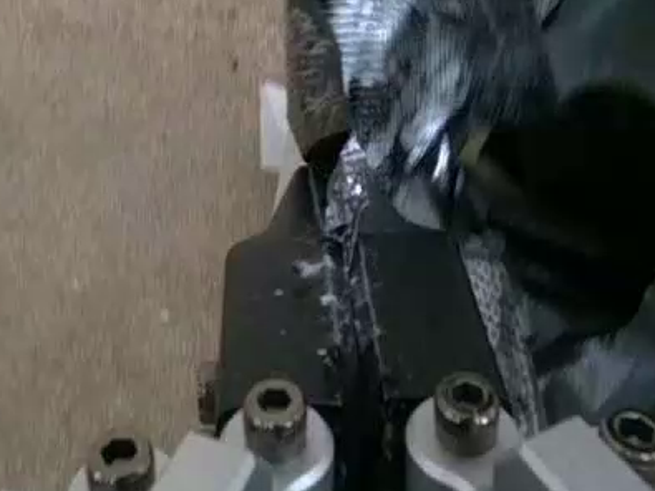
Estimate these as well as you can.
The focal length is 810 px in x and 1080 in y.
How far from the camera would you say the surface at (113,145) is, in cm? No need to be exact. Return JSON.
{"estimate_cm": 47}

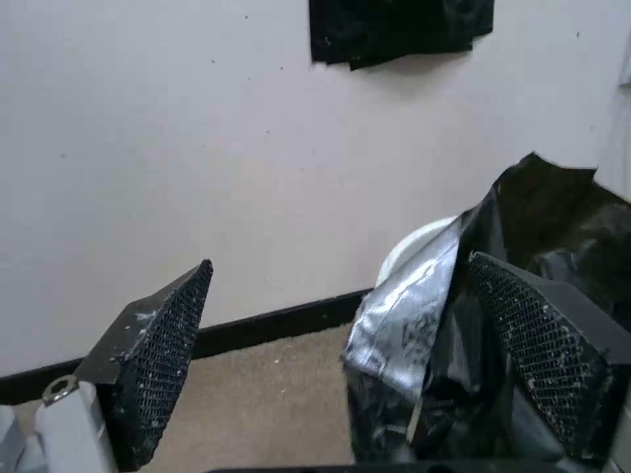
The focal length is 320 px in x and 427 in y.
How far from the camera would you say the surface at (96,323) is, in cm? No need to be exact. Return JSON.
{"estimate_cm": 62}

